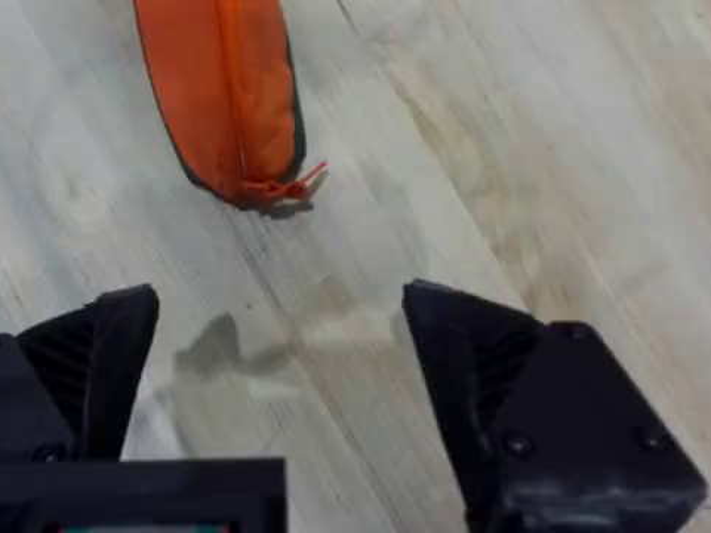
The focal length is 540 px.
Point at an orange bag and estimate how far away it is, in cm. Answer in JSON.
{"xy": [217, 51], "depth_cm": 26.3}
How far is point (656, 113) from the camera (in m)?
0.340
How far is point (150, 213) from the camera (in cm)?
34.4
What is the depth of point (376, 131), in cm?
34.4
